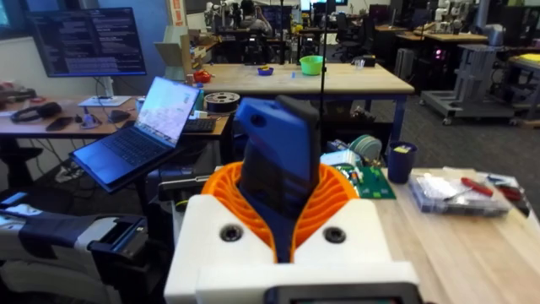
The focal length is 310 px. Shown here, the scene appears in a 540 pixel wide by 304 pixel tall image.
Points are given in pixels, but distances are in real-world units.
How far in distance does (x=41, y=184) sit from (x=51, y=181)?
67 millimetres

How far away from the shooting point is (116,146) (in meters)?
1.06

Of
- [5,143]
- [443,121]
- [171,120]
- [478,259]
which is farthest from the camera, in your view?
[443,121]

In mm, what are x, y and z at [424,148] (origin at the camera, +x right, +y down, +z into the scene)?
(1367, 6, 2792)

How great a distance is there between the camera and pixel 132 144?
3.481 ft

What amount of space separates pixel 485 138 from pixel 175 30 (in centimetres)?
291.3

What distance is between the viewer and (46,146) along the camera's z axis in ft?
7.79

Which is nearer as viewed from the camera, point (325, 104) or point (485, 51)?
point (325, 104)

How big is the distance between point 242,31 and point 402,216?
3016 mm

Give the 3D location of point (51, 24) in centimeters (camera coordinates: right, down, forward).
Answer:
(-116.3, -64.4, 161.6)

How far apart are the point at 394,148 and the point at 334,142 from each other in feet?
1.12

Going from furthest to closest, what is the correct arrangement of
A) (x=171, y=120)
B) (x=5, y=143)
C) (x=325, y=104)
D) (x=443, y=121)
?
(x=443, y=121) → (x=325, y=104) → (x=5, y=143) → (x=171, y=120)

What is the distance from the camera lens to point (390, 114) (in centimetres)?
351.2

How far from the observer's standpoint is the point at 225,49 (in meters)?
3.95

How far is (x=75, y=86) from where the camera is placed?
8.494 feet

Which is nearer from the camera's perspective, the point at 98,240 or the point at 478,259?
the point at 98,240

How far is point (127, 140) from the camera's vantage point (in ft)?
3.59

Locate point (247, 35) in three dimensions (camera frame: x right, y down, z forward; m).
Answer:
(-0.270, -1.169, 3.206)

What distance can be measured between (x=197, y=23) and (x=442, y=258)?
5.79 m

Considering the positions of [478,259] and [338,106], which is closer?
[478,259]

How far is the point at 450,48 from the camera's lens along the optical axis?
4028 mm

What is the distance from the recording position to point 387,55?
4.92 metres

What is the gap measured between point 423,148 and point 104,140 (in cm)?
259.4
